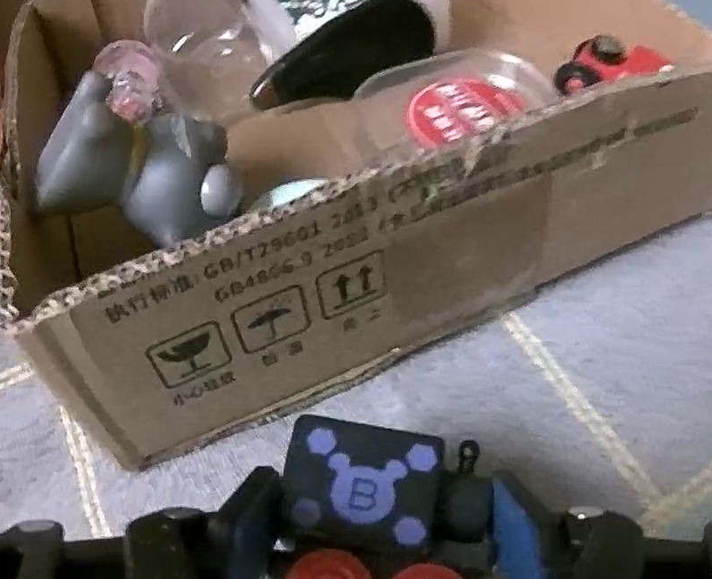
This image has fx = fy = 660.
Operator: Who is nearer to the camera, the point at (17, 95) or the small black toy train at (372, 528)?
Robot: the small black toy train at (372, 528)
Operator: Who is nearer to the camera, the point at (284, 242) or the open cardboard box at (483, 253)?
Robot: the point at (284, 242)
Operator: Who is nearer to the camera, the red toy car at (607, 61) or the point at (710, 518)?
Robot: the point at (710, 518)
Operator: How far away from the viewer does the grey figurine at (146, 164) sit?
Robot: 7.8 inches
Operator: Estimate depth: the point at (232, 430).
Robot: 7.9 inches
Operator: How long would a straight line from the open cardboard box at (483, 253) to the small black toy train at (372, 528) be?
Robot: 3.7 inches
